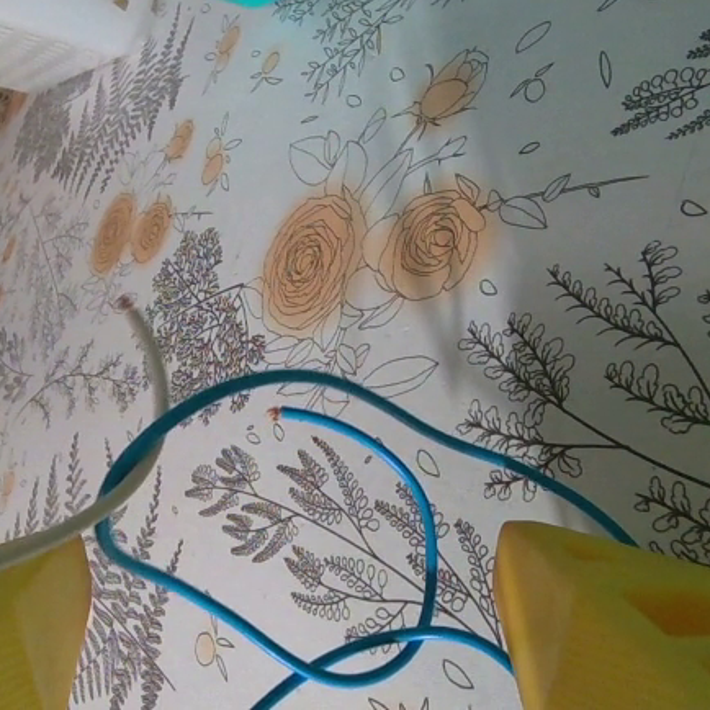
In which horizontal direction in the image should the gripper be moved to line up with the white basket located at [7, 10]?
left
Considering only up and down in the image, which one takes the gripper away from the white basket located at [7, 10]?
down
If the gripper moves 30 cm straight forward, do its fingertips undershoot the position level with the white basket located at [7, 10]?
no
